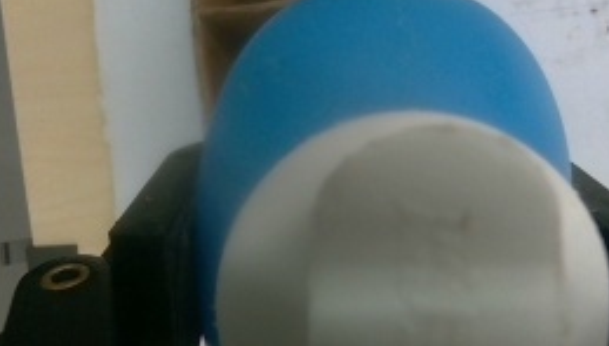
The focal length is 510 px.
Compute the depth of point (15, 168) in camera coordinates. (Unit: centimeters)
113.2

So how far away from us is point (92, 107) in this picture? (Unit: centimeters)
41.5

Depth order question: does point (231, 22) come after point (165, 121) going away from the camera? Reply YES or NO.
NO

